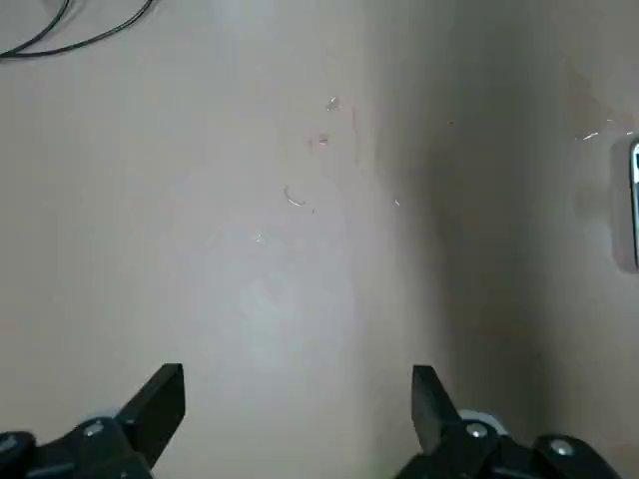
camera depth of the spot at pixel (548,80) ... 56.0 cm
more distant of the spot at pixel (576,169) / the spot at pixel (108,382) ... The spot at pixel (108,382)
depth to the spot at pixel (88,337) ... 66.3 cm
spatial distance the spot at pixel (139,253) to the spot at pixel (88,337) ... 17.9 cm
